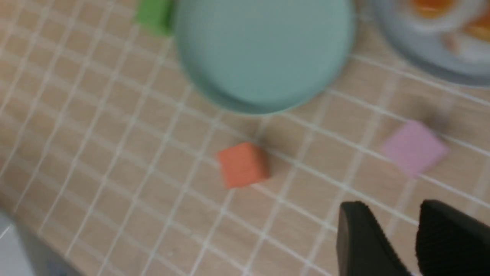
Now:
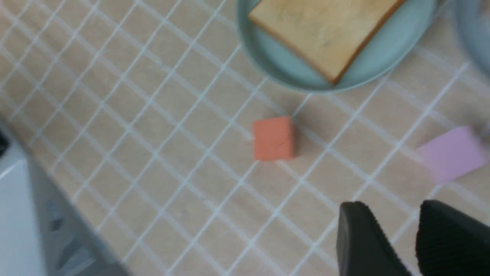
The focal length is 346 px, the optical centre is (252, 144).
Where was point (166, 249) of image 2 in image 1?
out of view
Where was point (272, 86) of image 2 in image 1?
[233, 113]
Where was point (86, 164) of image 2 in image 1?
[69, 223]
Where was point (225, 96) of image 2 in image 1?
[190, 132]
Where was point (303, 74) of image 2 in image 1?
[260, 97]
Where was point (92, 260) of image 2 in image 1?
out of view
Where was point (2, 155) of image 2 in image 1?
out of view
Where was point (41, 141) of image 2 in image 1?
[24, 208]
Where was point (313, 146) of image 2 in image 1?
[282, 165]
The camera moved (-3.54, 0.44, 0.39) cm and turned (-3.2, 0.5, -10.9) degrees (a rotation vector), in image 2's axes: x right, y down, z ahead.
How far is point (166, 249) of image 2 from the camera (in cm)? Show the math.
Same point in image 1: out of view, so can't triangulate
Estimated depth ≈ 36.6 cm
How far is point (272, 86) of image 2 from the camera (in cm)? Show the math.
Same point in image 1: (233, 113)
Lens distortion: small
With the camera's turn undone = (233, 113) rotated by (3.2, -0.5, 10.9) degrees = (238, 90)
Shift in x = 238 − 272 = -34 px
Pixels from centre = 238 − 252 = -14 px
Depth = (focal length × move right − pixels from centre × move ahead) / shift = (346 × (-3.54) − (-14) × 0.39) / (-34) = (-1224.84 − (-5.46)) / (-34) = -1219.38 / (-34) = 35.9 cm
